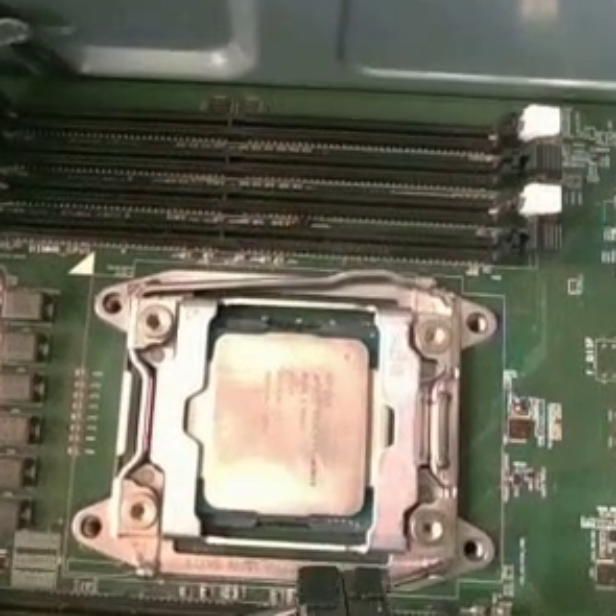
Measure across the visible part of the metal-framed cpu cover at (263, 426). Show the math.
Actual size ≈ 8.3 cm
Opposite edges: (120, 425), (459, 428)
Size in the image = √((459 − 120)² + (428 − 425)²) = 339 px
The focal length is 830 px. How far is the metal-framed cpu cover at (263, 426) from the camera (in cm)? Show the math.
Depth = focal length × actual size / size in the image = 830 × 8.3 / 339 = 20.3 cm
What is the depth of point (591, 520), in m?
0.203
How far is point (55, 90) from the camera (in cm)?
22.6
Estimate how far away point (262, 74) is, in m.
0.224
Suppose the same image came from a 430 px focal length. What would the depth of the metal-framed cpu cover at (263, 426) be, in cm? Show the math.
Depth = focal length × actual size / size in the image = 430 × 8.3 / 339 = 10.5 cm
